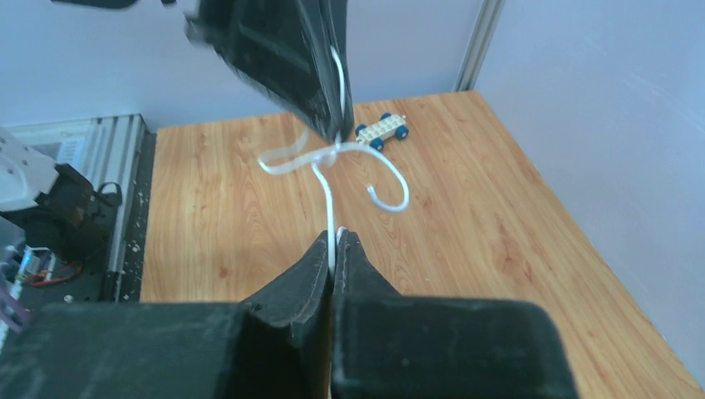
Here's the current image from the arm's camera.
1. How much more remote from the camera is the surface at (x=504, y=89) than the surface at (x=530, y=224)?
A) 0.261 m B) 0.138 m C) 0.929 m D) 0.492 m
B
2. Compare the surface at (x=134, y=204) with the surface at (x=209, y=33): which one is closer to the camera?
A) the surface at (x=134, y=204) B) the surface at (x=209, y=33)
B
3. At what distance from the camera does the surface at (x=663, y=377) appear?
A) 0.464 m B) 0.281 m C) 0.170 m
A
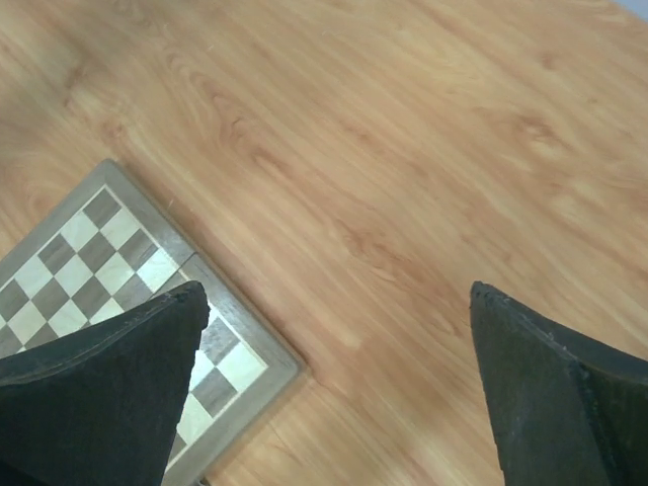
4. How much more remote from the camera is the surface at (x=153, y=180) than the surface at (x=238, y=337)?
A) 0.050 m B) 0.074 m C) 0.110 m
B
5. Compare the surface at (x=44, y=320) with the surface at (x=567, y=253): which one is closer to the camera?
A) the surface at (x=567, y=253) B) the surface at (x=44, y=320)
A
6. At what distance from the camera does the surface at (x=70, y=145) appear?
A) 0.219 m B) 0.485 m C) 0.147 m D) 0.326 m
B
